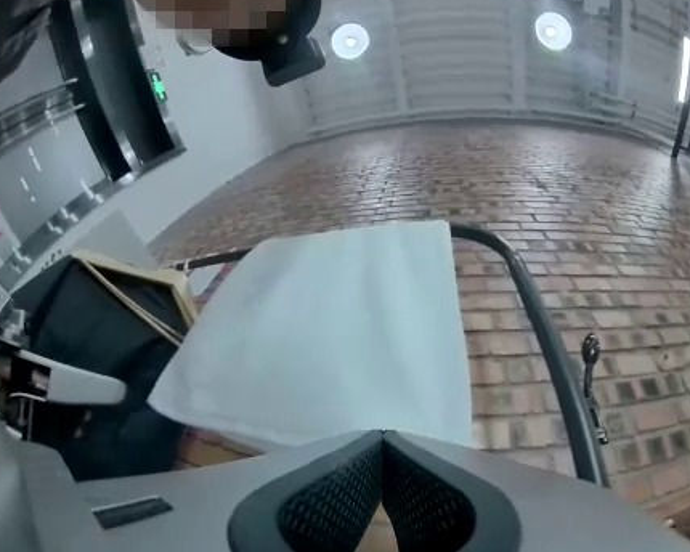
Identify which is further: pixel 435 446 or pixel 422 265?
pixel 422 265

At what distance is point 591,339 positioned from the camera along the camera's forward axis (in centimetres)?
16.0

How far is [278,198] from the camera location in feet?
5.079

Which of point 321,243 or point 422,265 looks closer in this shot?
point 422,265

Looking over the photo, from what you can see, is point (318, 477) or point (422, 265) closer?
point (318, 477)

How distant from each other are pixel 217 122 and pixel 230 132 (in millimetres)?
227

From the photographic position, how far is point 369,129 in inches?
133.14

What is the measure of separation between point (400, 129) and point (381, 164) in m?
1.747

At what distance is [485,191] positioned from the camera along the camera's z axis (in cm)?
95.0

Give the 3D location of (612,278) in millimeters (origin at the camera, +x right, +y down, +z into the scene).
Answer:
(717, -19, 420)

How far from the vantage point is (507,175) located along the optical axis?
3.455ft

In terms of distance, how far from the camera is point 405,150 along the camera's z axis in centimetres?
182.8

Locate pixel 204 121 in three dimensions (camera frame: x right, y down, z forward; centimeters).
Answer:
(-167.7, -181.7, 250.4)

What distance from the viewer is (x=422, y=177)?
1228mm

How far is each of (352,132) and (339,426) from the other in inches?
160.71

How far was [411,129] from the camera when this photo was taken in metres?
2.738

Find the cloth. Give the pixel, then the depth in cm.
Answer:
[331,324], 28.7 cm

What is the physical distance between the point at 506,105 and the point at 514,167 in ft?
11.243
